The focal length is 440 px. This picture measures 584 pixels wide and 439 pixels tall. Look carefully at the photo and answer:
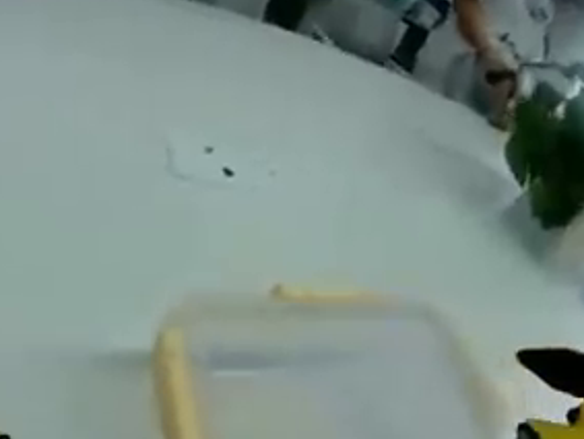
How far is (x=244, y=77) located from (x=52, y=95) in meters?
0.30

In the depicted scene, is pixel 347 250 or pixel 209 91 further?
pixel 209 91

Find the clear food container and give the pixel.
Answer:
(314, 417)

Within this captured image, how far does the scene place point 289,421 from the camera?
239 mm

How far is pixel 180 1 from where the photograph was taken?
781 mm

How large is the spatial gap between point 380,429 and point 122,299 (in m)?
0.19

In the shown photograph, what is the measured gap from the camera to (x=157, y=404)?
21.0cm

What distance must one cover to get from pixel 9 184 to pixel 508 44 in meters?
1.48

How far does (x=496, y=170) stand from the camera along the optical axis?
2.933ft

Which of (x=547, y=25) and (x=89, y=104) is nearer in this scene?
(x=89, y=104)

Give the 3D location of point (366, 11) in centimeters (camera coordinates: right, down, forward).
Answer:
(46.5, -127.2, 243.8)

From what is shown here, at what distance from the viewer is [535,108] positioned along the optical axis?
601 mm

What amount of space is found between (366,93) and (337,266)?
0.54 metres

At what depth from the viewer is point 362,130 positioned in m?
0.65

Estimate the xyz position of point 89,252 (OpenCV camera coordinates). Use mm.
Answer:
(-130, 21, 261)

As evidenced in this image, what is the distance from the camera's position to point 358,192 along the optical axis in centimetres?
48.8

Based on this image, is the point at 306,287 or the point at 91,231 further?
the point at 306,287

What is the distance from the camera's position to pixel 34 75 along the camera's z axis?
1.241ft
